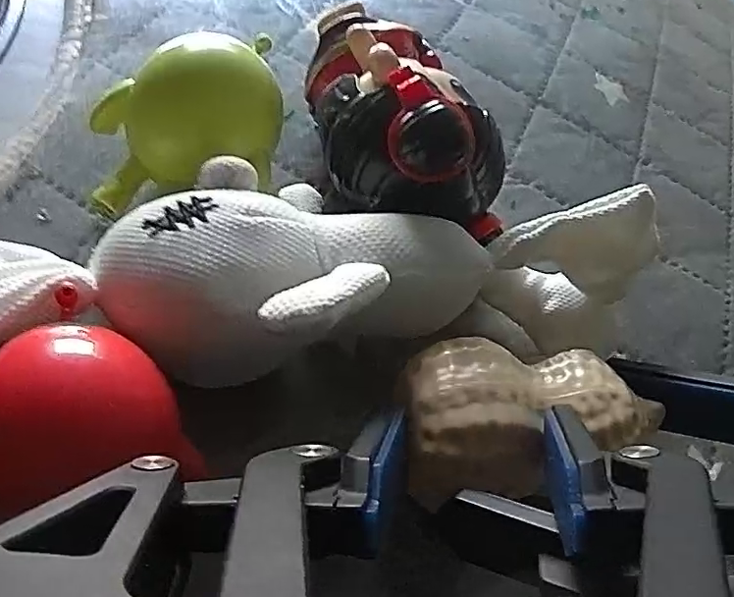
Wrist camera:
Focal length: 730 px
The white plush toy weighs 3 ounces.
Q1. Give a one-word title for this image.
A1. Toys

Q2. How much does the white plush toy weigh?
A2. 3 ounces

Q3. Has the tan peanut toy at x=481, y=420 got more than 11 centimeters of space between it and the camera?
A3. Yes.

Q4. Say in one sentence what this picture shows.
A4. A black and blue gripper is positioned around a tan peanut-shaped object, with several colourful toys lying on a grey quilted surface behind it.

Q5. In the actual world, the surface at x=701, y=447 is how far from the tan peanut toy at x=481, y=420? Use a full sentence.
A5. The segment joining the surface at x=701, y=447 and the tan peanut toy at x=481, y=420 has a length of 11 centimeters.

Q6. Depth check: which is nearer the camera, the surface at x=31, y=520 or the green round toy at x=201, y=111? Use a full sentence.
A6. Between the surface at x=31, y=520 and the green round toy at x=201, y=111, the one closer to the camera is the surface at x=31, y=520.

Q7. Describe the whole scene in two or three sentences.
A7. A white textured plush toy with black zigzag stitching lies across the middle of a grey quilted surface. Behind it are a round green toy and a mostly black toy with red parts, while a shiny red round object sits at the lower left. In front, the blue-edged jaws of a gripper are on either side of a tan peanut-shaped object.

